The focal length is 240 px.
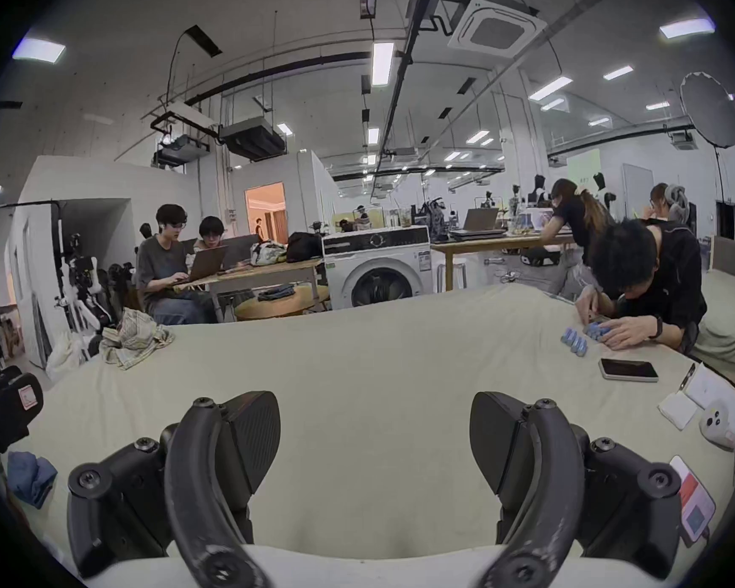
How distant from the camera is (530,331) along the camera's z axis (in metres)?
0.548

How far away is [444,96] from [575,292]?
7980 mm

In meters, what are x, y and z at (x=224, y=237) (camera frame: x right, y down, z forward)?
(-3.515, -1.348, 5.162)

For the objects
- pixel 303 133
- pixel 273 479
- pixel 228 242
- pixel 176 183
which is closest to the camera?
pixel 273 479

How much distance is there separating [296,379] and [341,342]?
193mm

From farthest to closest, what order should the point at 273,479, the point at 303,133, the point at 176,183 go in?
1. the point at 303,133
2. the point at 176,183
3. the point at 273,479

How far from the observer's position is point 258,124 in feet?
12.456

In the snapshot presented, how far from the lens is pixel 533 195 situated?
3.107 m

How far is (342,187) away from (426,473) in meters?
8.300

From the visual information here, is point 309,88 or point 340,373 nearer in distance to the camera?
point 340,373

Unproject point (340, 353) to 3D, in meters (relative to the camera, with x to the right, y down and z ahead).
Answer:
(-0.069, 0.154, 0.605)

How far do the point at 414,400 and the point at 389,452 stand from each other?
12.0 centimetres

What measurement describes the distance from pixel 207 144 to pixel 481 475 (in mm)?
6852

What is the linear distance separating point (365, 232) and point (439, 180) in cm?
738.4

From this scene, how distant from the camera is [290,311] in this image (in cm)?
147.6

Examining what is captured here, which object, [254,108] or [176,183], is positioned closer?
[176,183]

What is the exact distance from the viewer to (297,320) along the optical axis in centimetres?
91.8

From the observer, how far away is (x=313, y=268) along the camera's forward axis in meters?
1.268

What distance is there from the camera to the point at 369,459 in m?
0.286

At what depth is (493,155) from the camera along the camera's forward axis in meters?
6.557

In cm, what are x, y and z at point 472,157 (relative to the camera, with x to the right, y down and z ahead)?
(359.5, -465.7, 685.3)

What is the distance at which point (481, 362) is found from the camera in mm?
470

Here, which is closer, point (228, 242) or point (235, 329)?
point (235, 329)
